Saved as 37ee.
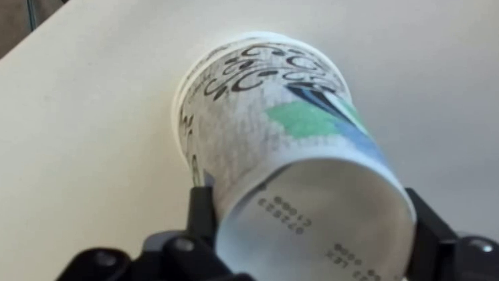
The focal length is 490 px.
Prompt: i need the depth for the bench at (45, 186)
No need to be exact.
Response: 0.27 m

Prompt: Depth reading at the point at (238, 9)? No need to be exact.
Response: 0.26 m

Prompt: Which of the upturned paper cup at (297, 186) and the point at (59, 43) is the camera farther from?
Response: the point at (59, 43)

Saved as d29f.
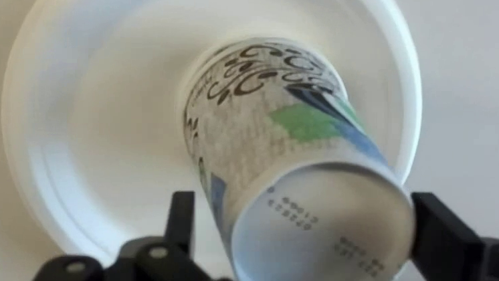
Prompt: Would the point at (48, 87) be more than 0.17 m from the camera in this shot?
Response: yes

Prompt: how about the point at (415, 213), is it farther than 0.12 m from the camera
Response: yes

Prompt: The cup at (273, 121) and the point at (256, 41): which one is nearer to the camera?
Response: the cup at (273, 121)

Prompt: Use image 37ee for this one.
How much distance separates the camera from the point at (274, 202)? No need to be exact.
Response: 0.14 m

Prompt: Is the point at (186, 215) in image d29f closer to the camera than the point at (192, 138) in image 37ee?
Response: yes

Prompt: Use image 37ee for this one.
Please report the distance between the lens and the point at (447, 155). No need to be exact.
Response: 0.31 m

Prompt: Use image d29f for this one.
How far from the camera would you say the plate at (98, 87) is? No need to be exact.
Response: 0.26 m

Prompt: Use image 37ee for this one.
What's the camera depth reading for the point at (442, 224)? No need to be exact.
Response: 0.14 m

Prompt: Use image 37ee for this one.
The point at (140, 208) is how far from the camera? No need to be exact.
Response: 0.29 m

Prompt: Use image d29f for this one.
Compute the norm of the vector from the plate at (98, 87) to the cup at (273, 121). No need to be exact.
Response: 0.13 m

